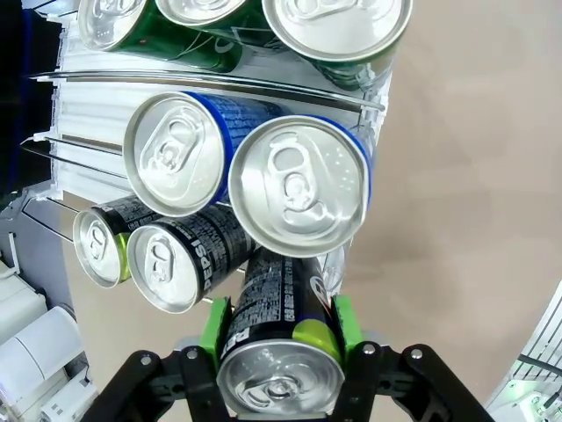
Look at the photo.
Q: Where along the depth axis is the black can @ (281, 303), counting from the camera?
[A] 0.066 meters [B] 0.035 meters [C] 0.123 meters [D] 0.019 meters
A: C
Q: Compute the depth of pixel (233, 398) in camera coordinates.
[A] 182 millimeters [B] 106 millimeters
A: B
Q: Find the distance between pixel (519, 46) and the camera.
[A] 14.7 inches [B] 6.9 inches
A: B
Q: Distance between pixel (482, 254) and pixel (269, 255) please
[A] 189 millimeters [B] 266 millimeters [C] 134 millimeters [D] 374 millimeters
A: A
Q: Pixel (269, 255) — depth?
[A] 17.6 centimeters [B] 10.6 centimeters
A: A
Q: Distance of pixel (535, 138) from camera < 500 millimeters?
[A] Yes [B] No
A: A
